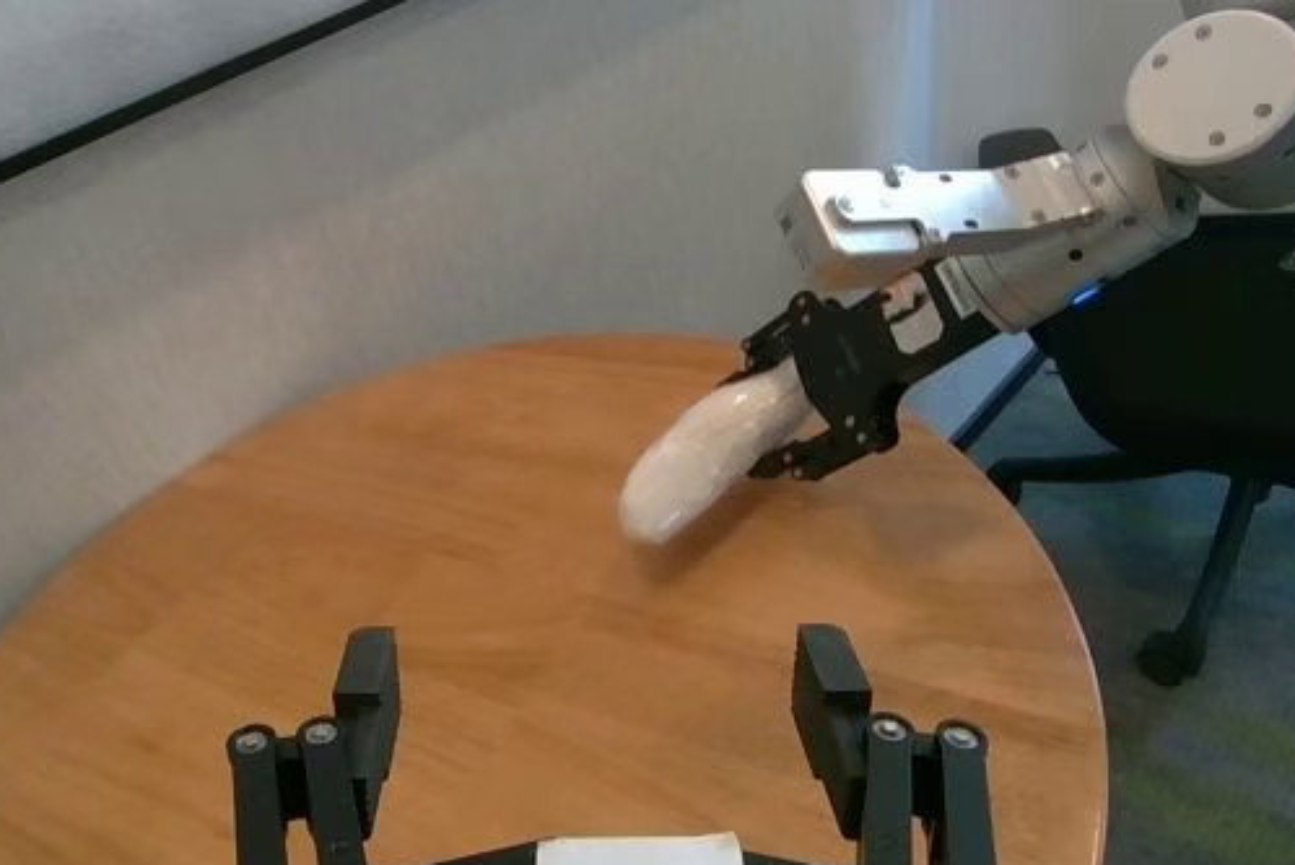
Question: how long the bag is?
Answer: About 116 mm.

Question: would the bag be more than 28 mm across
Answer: Yep.

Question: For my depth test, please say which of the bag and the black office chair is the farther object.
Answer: The black office chair.

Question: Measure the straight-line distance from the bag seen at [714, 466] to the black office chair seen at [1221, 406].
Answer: About 749 mm.

